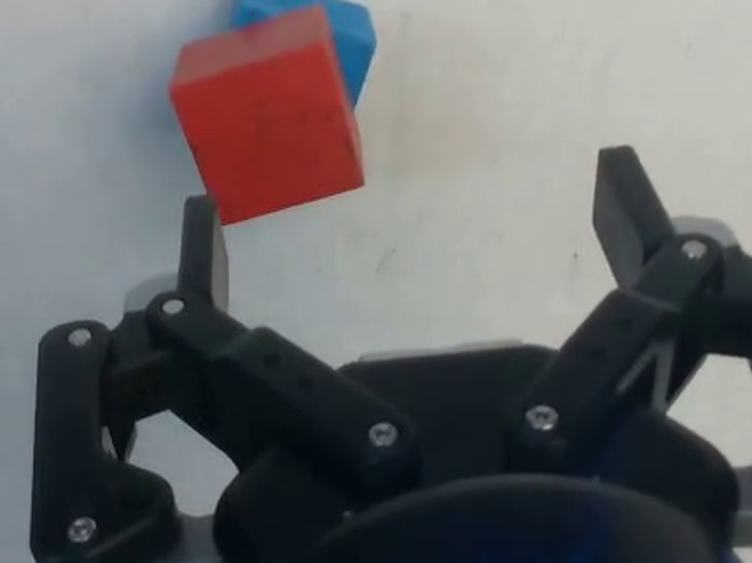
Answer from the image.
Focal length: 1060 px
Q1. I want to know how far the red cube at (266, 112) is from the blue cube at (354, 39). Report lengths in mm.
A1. 59 mm

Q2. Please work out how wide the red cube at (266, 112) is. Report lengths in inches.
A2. 2.0 in

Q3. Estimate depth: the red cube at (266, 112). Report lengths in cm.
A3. 32.4 cm

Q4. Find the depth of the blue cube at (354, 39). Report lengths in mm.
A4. 363 mm

